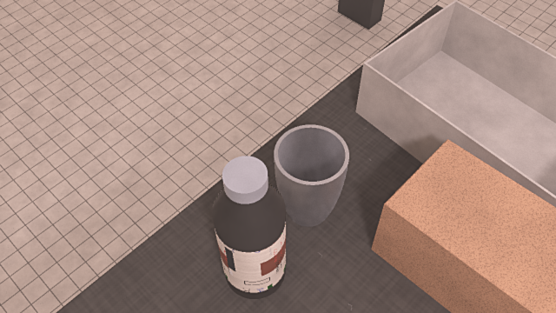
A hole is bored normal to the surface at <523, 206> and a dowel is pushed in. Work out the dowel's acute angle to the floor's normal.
about 0°
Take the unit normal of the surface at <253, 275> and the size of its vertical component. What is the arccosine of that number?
about 90°
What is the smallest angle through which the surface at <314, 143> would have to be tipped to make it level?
about 88°
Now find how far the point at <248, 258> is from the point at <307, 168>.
about 13 cm
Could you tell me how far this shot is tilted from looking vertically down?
about 36°
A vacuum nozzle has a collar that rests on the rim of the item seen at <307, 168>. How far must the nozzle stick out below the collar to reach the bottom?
about 8 cm
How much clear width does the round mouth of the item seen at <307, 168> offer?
about 6 cm
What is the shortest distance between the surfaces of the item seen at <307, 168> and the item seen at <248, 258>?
about 2 cm
